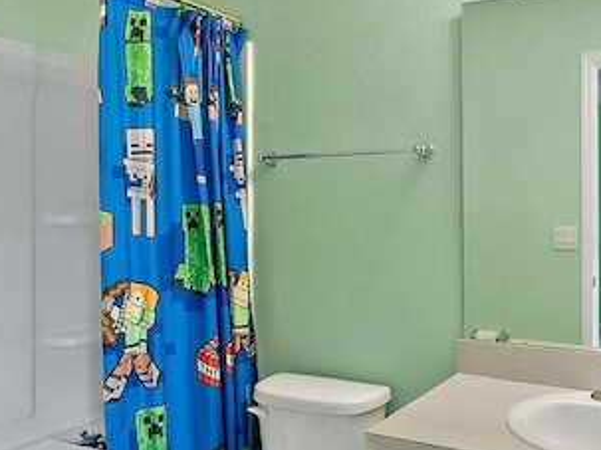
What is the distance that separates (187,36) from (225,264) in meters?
0.76

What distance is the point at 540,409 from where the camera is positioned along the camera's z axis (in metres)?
1.39

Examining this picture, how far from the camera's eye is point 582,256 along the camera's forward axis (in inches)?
62.7

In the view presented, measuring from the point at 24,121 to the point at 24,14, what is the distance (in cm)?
40

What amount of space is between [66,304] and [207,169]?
2.67 feet

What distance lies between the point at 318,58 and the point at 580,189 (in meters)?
1.04

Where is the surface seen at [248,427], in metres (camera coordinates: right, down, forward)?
(-0.17, 0.72, 2.18)

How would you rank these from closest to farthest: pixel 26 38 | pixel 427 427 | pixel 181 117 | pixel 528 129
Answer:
pixel 427 427 < pixel 528 129 < pixel 181 117 < pixel 26 38

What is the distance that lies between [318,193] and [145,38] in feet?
2.40

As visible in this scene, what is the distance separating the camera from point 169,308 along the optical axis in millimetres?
1952

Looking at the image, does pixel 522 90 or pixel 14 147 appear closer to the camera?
pixel 522 90

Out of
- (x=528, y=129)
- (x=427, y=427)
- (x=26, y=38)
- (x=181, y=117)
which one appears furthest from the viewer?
(x=26, y=38)

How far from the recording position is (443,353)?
1.86 metres

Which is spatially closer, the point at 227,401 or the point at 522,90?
the point at 522,90

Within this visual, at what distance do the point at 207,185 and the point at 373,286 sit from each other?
651 millimetres

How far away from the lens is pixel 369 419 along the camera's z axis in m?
1.88

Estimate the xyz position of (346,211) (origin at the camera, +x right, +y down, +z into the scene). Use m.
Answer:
(0.17, -0.05, 2.08)

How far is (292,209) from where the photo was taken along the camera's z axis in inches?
87.4

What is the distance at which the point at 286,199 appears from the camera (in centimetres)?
224

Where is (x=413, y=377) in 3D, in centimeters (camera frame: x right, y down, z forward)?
(38, 51, 192)

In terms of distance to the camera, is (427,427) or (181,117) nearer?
(427,427)

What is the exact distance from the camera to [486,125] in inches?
68.5

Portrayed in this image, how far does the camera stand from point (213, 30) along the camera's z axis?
211 cm
